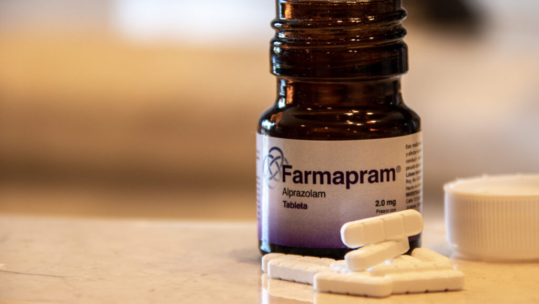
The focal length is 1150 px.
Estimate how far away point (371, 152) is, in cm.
22.0
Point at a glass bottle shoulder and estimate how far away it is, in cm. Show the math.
Position in the image: (339, 122)
Opposite edges: (258, 125), (420, 120)
Size in the image = √((420 − 258)² + (125 − 120)²) = 162 px
Physical size ≈ 3.1 cm
Depth = focal length × physical size ÷ size in the image = 1150 × 3.1 ÷ 162 = 22.0 cm
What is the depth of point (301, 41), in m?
0.23
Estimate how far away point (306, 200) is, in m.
0.22
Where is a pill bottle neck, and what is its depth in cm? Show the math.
Position in the image: (338, 92)
Opposite edges: (277, 94), (399, 91)
Size in the image = √((399 − 277)² + (94 − 91)²) = 122 px
Physical size ≈ 2.4 cm
Depth = focal length × physical size ÷ size in the image = 1150 × 2.4 ÷ 122 = 22.6 cm
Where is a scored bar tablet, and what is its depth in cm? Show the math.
Position in the image: (381, 228)
Opposite edges: (340, 237), (422, 219)
Size in the image = √((422 − 340)² + (237 − 219)²) = 84 px
Physical size ≈ 1.6 cm
Depth = focal length × physical size ÷ size in the image = 1150 × 1.6 ÷ 84 = 21.9 cm
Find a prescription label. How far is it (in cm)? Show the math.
Position in the image: (332, 186)
Opposite edges: (258, 202), (421, 166)
Size in the image = √((421 − 258)² + (202 − 166)²) = 167 px
Physical size ≈ 3.2 cm
Depth = focal length × physical size ÷ size in the image = 1150 × 3.2 ÷ 167 = 22.0 cm
